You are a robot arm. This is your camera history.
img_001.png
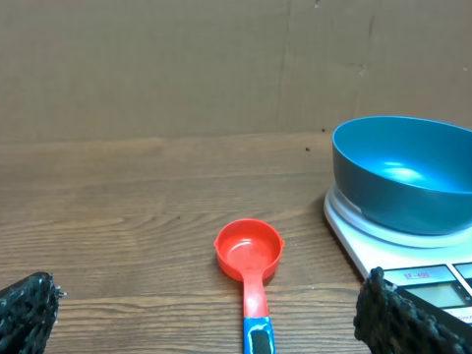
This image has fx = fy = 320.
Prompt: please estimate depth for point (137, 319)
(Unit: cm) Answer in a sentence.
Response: The estimated depth of point (137, 319) from the camera is 26.7 centimeters.

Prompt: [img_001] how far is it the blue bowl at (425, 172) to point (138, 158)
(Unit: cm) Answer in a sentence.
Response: Taking depth into account, the blue bowl at (425, 172) and point (138, 158) are 40.9 centimeters apart.

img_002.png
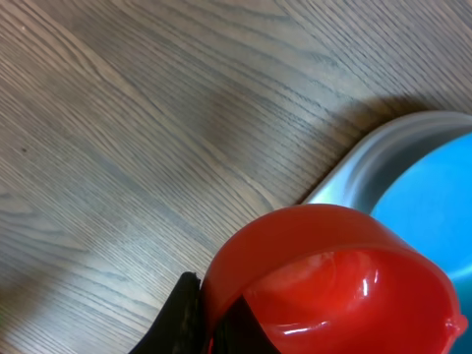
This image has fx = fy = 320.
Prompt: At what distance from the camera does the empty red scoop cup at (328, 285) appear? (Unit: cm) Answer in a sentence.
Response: Relative to the camera, the empty red scoop cup at (328, 285) sits at a depth of 10.8 centimeters.

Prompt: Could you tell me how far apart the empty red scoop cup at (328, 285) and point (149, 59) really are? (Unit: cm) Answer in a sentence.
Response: The distance separating the empty red scoop cup at (328, 285) and point (149, 59) is roughly 22.8 centimeters.

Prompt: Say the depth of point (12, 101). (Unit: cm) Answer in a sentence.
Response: From the look of it, point (12, 101) is 26.9 centimeters from the camera.

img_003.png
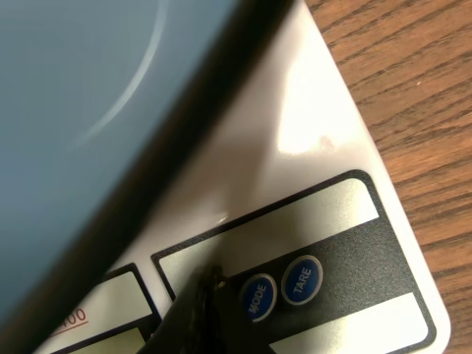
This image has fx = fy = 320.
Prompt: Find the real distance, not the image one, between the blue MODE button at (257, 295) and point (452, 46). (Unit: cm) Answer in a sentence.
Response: The distance of the blue MODE button at (257, 295) from point (452, 46) is about 10.4 centimeters.

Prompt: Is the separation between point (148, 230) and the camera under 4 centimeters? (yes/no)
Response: No.

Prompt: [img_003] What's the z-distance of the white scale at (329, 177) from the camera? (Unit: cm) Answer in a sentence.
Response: Looking through the camera, the white scale at (329, 177) is about 9.3 centimeters away.

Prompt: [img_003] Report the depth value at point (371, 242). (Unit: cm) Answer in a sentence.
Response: Looking through the camera, point (371, 242) is about 9.3 centimeters away.

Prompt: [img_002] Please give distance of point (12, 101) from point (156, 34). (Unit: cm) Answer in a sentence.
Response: Measured point to point, point (12, 101) and point (156, 34) are 14.4 centimeters apart.

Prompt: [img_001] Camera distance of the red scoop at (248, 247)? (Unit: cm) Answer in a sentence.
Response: The red scoop at (248, 247) has a depth from the camera of 32.8 centimeters.

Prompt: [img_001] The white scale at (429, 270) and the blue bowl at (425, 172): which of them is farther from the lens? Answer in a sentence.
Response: Given the white scale at (429, 270) and the blue bowl at (425, 172), the farther one from the lens is the blue bowl.

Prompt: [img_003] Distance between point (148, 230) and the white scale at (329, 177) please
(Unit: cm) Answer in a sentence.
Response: The white scale at (329, 177) lies at a distance from point (148, 230) of about 5.7 centimeters.

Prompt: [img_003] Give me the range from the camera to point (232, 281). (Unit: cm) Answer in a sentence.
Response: The camera depth at point (232, 281) is 9.6 centimeters.

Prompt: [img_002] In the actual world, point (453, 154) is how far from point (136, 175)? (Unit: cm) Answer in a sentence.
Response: As the crow flies, point (453, 154) to point (136, 175) is 25.2 centimeters.

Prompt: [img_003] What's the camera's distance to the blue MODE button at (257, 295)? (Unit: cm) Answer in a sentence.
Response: The estimated depth of the blue MODE button at (257, 295) from the camera is 9.6 centimeters.

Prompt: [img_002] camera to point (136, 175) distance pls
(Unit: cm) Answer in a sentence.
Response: Point (136, 175) sits 28.9 centimeters from the camera.

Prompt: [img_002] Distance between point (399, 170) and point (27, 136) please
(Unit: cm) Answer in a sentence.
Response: Between point (399, 170) and point (27, 136), the distance is 30.2 centimeters.

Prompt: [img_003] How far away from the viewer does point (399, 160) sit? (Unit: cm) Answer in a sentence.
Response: In camera coordinates, point (399, 160) has a depth of 11.2 centimeters.

